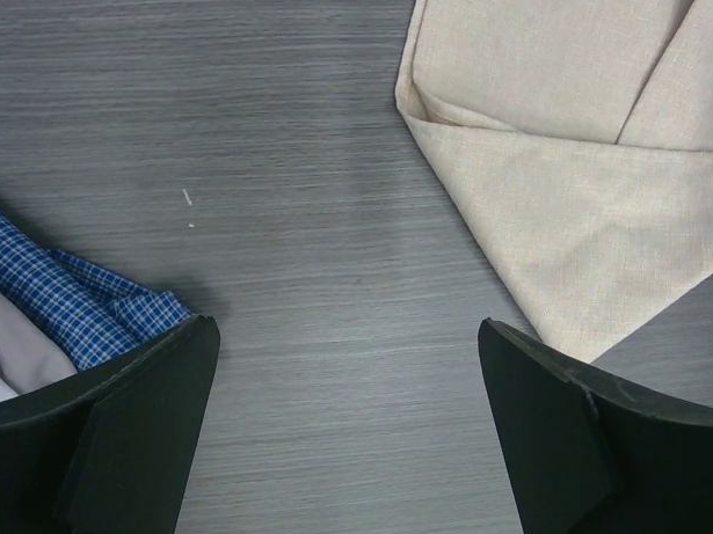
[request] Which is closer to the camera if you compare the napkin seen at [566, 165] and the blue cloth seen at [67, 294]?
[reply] The blue cloth is closer to the camera.
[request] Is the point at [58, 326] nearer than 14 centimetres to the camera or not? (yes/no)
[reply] no
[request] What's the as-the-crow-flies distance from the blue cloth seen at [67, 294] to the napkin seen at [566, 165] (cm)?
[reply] That's roughly 31.4 centimetres.
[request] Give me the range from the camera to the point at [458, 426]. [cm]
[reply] Approximately 33.0 centimetres.
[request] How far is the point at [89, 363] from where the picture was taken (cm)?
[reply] Estimated at 25.1 centimetres.
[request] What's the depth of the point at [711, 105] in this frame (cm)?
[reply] It's roughly 29.4 centimetres from the lens.
